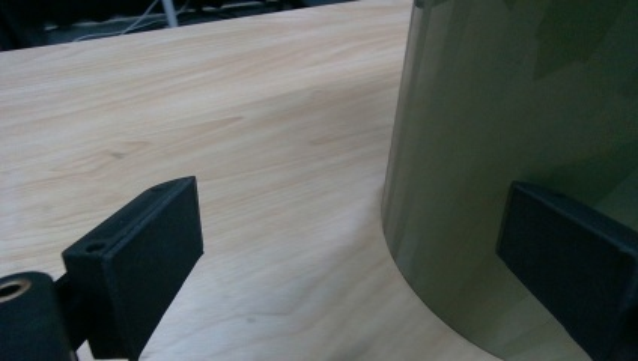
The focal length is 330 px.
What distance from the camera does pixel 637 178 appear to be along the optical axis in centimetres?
7.6

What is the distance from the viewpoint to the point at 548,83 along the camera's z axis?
0.254 ft

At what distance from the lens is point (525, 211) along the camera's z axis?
8.4 centimetres

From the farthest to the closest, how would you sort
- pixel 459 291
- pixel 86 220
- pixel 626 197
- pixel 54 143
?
pixel 54 143 → pixel 86 220 → pixel 459 291 → pixel 626 197

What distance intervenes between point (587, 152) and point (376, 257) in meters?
0.121

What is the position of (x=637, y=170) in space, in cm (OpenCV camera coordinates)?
(7.4, -0.2, 7.6)

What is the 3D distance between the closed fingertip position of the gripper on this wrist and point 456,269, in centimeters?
5.7

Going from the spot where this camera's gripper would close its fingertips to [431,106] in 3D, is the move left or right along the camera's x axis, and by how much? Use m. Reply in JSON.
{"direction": "right", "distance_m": 0.028}

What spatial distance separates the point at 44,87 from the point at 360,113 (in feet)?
0.900

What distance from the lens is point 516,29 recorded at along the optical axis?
3.06 inches

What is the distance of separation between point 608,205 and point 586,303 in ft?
0.099

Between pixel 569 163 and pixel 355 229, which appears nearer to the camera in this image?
pixel 569 163

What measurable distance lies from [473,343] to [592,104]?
12.6 centimetres

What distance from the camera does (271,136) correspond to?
253 millimetres

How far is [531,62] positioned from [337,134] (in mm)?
184

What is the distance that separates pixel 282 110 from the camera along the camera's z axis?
0.906 ft

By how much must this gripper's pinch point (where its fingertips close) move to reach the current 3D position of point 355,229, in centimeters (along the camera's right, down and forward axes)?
(1.2, 2.2, 8.3)

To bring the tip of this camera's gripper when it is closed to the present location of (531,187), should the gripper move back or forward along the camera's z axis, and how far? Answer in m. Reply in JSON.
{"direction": "back", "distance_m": 0.027}

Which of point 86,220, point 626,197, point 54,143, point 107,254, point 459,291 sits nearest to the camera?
point 107,254

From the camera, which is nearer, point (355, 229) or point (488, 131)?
point (488, 131)

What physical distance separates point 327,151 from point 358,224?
0.224 ft

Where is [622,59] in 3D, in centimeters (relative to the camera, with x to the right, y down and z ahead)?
(6.3, -2.5, 6.8)

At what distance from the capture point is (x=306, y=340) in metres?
0.152

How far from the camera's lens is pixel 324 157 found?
0.239 m

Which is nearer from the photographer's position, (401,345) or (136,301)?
(136,301)

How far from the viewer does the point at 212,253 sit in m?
0.180

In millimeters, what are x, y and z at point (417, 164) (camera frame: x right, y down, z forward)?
(40, -7, 132)
